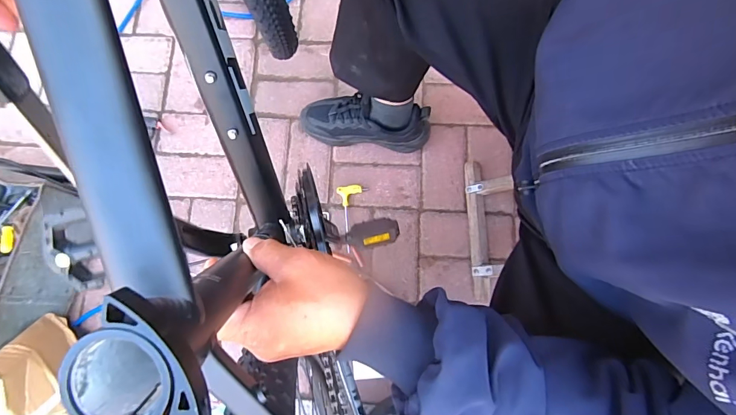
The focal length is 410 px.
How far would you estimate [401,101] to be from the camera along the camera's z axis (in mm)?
772

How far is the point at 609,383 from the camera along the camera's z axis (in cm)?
30.1

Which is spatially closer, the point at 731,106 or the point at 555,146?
the point at 731,106

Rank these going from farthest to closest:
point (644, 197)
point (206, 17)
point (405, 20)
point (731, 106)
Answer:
point (405, 20)
point (206, 17)
point (644, 197)
point (731, 106)

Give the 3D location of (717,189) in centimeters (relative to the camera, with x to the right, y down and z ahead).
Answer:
(18.4, -0.9, 23.1)

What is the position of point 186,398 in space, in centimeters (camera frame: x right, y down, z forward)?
(-6.7, 7.0, 14.5)

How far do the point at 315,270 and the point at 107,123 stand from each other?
0.174 metres

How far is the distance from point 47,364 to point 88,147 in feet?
2.259

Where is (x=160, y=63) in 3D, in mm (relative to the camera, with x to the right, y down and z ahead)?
(-492, -340, 939)

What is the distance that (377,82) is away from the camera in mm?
710

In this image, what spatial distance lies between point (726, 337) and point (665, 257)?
0.153 ft

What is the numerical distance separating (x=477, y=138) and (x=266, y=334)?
30.35 inches

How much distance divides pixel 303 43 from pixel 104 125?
2.921 ft

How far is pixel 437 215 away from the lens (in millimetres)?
900

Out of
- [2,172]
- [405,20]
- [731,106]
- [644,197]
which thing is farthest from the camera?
[2,172]

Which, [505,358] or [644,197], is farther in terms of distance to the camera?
[505,358]

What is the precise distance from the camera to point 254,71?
3.143 feet

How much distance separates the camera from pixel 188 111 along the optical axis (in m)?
0.921

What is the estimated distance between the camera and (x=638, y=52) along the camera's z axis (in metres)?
0.255

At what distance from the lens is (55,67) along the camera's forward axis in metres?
0.161

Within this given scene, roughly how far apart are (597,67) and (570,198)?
8.5 cm

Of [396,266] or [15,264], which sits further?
[396,266]

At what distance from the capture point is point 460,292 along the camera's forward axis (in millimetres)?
852
